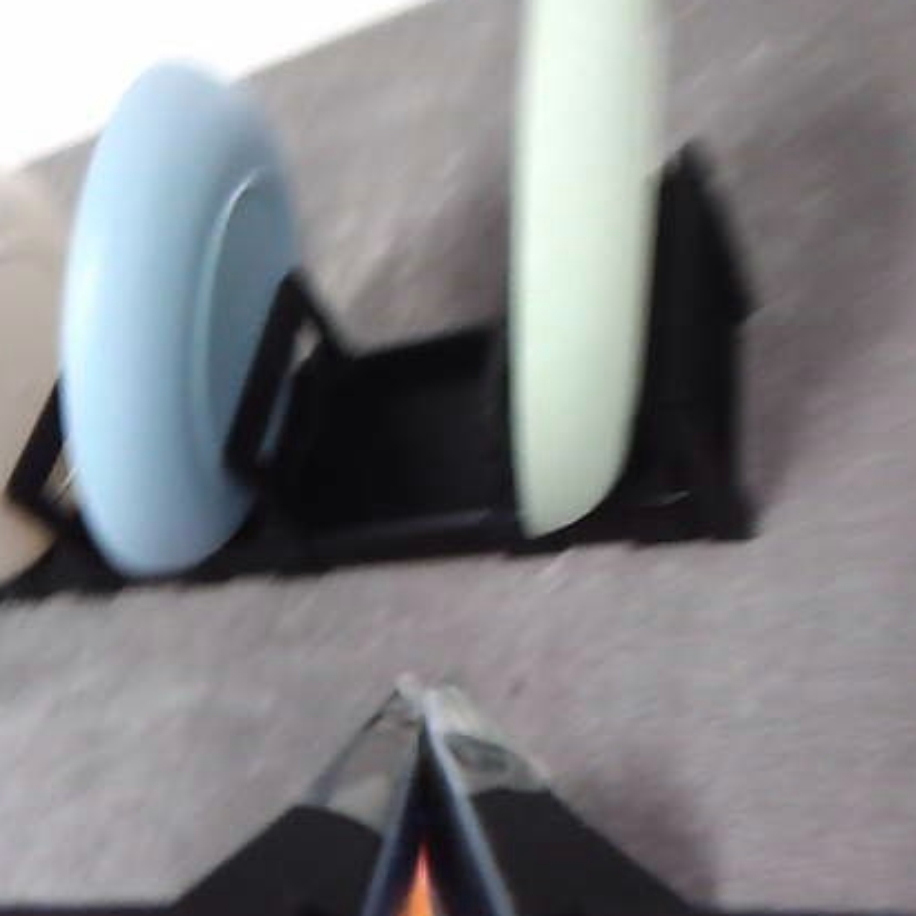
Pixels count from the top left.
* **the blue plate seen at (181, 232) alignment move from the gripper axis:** 0.075 m left, then 0.042 m up
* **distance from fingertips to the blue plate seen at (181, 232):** 0.225 m
